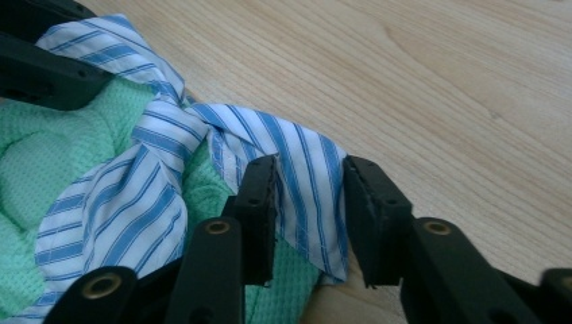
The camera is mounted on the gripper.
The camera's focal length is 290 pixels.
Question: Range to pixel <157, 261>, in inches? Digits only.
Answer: 3.0

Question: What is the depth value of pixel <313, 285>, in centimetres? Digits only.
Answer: 10.1

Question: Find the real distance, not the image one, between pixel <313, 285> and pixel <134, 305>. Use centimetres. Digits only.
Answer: 6.2

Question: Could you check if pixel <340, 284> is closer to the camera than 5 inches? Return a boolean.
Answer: true

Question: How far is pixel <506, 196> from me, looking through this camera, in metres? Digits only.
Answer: 0.106

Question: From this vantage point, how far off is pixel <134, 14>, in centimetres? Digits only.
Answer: 14.1

